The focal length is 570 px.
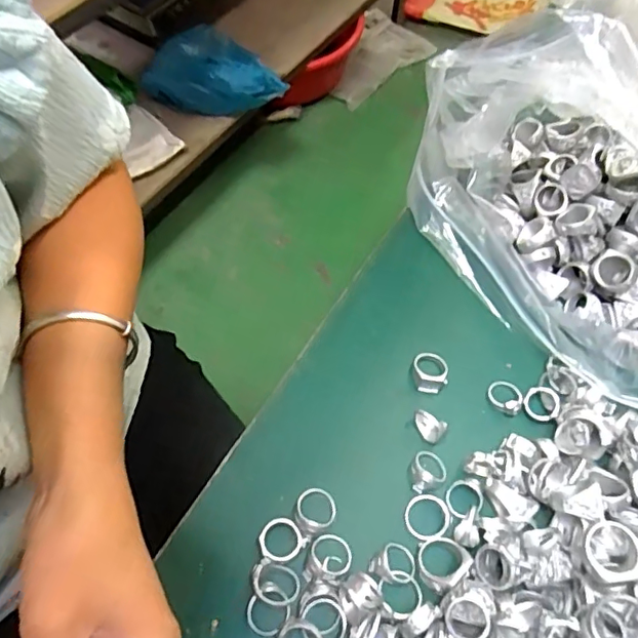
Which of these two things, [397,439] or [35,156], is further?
[397,439]

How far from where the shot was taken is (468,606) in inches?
11.03

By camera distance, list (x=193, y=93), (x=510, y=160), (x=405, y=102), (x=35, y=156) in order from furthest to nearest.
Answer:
1. (x=405, y=102)
2. (x=193, y=93)
3. (x=510, y=160)
4. (x=35, y=156)

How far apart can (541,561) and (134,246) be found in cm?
28.7

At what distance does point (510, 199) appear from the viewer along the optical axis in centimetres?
41.8

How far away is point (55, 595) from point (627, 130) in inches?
12.88

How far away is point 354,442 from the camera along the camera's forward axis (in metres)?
0.346

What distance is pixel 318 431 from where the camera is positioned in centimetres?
34.7

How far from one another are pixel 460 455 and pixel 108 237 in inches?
9.63

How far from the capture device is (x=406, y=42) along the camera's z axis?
159.4cm

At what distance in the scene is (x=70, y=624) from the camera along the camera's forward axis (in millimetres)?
214

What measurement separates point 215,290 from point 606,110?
992 mm

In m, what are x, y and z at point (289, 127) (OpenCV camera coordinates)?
(-0.075, -0.490, 1.463)

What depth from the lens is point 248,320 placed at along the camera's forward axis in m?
1.179

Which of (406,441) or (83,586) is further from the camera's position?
(406,441)

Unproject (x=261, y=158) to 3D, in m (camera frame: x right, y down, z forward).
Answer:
(-0.143, -0.396, 1.411)

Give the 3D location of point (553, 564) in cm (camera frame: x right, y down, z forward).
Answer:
(12.1, 12.7, 29.4)

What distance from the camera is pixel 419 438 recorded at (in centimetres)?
34.7

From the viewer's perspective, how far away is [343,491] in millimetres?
328

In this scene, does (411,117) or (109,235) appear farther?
(411,117)

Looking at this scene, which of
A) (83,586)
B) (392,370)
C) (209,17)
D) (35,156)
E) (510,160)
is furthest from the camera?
(209,17)

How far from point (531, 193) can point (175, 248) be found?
973mm

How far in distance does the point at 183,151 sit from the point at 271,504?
0.949m
